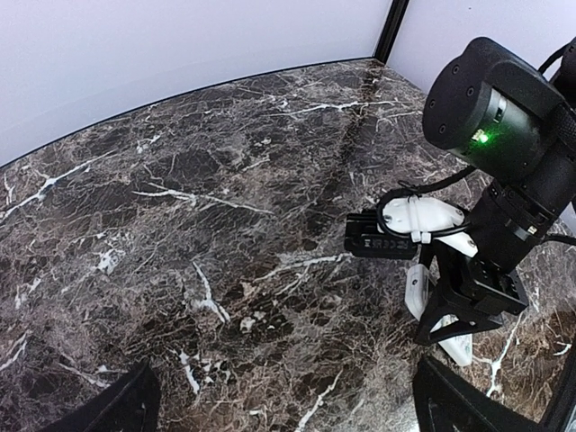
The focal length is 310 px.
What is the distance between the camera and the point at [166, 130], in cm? 41.5 centimeters.
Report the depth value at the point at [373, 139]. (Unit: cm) 47.1 centimeters.
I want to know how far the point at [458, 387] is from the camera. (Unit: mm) 67 millimeters.
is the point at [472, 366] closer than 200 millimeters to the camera No.
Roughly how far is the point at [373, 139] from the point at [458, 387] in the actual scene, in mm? 451 millimeters.
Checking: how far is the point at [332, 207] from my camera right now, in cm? 37.2 centimeters.
